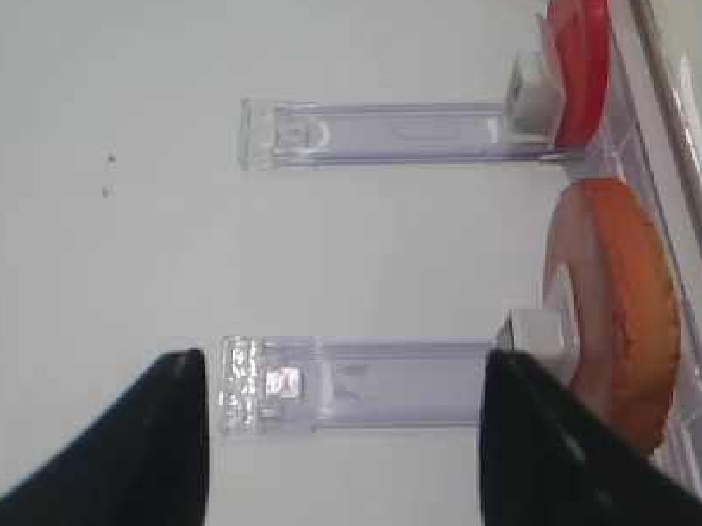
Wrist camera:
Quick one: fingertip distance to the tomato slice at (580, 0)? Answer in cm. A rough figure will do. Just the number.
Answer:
26
